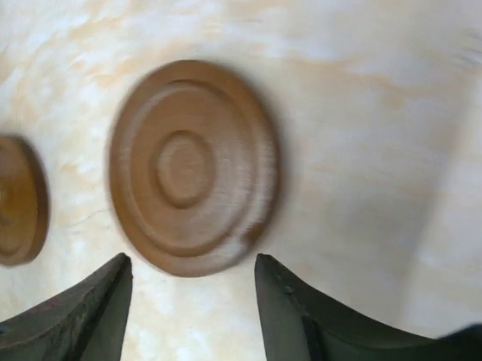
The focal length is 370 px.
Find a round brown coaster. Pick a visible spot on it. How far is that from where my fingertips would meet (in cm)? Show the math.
Where the fingertips would meet: at (195, 261), depth ≈ 14.9 cm
Round brown coaster: at (8, 181), depth ≈ 30.1 cm
Ahead = object depth - fingertip depth = 30.1 - 14.9 = 15.2 cm
Right of the fingertips ≈ -15.6 cm
Down from the fingertips ≈ -4.3 cm
Total distance = √(ahead² + right² + down²) = √(15.2² + (-15.6)² + (-4.3)²) = 22.2 cm
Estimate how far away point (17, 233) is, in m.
0.298
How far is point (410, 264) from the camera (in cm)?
14.0
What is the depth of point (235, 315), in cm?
18.8
